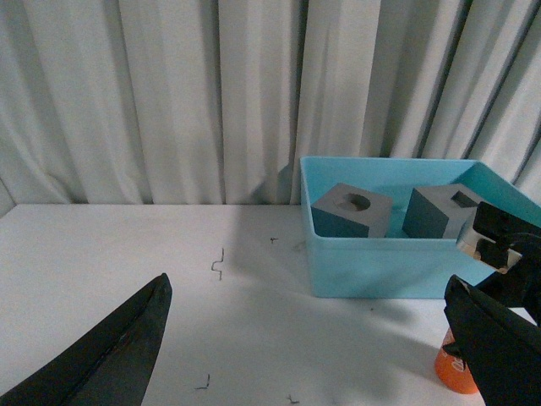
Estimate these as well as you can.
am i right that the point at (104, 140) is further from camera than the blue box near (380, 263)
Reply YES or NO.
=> YES
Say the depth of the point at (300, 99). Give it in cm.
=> Around 51.5 cm.
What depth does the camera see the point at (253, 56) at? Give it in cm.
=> Depth: 47.5 cm.
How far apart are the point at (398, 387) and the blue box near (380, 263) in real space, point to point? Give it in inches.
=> It's about 5.2 in.
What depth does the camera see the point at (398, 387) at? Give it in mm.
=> Around 340 mm.
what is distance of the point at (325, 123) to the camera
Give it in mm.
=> 534 mm from the camera.
